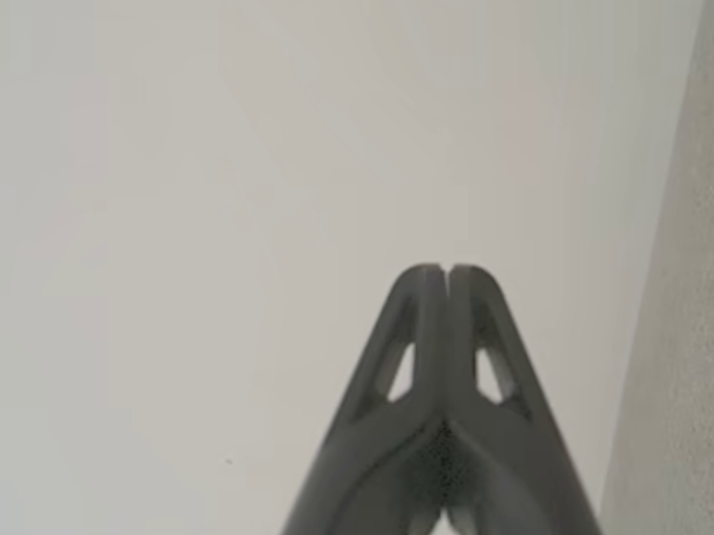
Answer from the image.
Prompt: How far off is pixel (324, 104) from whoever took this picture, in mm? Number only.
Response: 576

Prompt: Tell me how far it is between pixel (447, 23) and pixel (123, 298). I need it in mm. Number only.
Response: 319

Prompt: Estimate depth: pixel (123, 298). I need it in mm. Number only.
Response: 665

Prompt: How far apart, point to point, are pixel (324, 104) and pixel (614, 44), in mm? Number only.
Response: 200

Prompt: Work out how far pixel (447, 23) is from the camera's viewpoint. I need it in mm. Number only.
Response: 541

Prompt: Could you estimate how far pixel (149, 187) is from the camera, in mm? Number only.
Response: 615

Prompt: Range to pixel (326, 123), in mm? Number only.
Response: 583

